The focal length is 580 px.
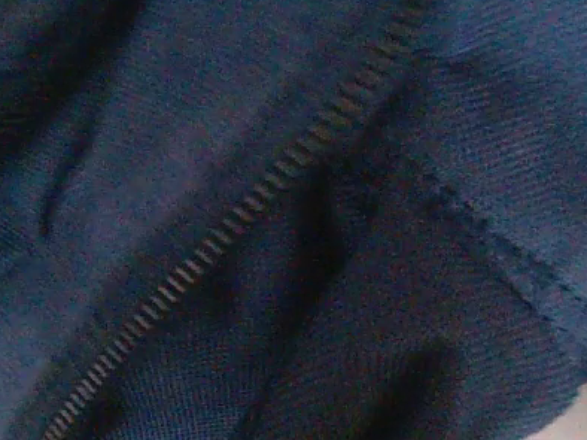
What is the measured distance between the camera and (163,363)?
9.6cm

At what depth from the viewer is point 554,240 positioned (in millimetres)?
82

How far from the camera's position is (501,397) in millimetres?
77

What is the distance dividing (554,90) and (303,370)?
0.053 metres

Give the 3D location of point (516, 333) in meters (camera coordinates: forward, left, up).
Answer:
(0.079, -0.030, -0.015)

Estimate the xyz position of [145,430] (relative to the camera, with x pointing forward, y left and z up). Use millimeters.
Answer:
(94, 25, -35)

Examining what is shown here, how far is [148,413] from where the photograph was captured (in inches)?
3.71

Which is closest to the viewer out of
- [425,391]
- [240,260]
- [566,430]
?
[425,391]

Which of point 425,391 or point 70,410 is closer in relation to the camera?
point 425,391

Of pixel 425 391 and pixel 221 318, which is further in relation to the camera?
pixel 221 318

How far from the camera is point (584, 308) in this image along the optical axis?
84mm

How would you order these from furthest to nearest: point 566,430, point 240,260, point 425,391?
point 566,430 > point 240,260 > point 425,391

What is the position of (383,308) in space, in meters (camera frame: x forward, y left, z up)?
(0.076, -0.012, -0.012)

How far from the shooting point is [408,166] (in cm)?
8.4

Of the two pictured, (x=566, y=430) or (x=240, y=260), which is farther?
(x=566, y=430)

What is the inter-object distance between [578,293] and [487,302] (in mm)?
15

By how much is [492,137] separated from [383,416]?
4.1 centimetres

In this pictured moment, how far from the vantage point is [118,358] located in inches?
3.77

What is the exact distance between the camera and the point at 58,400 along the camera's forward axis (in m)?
0.096

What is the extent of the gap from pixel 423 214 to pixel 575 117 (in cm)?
2.5

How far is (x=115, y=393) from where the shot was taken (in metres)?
0.096

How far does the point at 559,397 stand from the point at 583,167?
32 millimetres
